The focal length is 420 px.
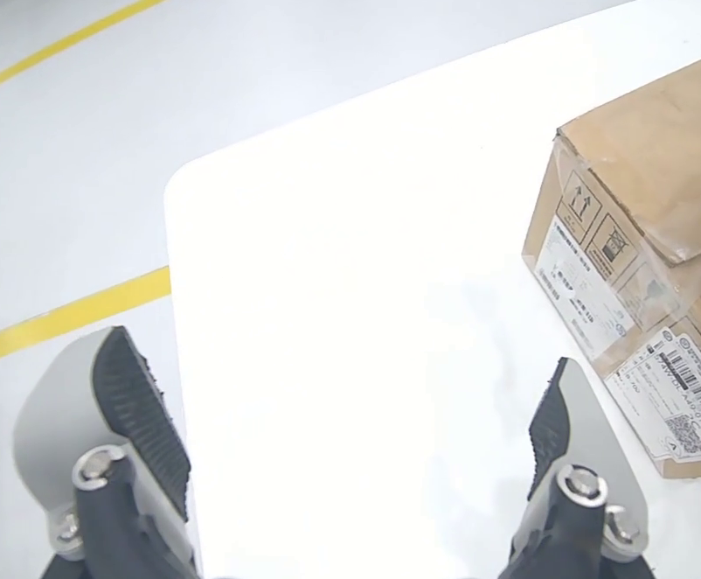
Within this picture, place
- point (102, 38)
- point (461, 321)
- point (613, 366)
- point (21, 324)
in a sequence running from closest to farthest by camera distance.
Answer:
1. point (613, 366)
2. point (461, 321)
3. point (21, 324)
4. point (102, 38)

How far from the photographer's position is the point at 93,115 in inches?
66.76

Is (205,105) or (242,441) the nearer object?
(242,441)

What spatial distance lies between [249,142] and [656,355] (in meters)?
0.511

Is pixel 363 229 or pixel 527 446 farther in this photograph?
pixel 363 229

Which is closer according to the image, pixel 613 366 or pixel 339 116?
pixel 613 366

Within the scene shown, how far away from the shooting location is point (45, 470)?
0.078m

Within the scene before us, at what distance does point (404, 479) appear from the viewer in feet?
1.181

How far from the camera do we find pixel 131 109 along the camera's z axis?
1.660m

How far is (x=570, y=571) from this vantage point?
0.210 feet

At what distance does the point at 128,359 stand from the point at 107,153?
5.852 feet

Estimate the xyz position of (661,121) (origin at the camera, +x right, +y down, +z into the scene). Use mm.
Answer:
(199, -108, 272)

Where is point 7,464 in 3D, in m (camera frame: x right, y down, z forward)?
(-1.024, 0.512, 1.131)

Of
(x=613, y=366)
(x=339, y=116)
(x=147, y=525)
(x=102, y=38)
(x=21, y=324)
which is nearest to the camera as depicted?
(x=147, y=525)

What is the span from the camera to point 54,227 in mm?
1485

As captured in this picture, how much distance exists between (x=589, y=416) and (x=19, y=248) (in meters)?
1.872

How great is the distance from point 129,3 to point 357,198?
7.089ft

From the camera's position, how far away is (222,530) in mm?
370

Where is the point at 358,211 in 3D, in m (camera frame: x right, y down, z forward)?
(0.010, -0.088, 0.490)

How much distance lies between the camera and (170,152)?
59.94 inches

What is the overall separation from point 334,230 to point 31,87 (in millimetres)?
2134

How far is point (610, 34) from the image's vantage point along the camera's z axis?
1.704 ft

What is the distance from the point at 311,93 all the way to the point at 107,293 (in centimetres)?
95.3
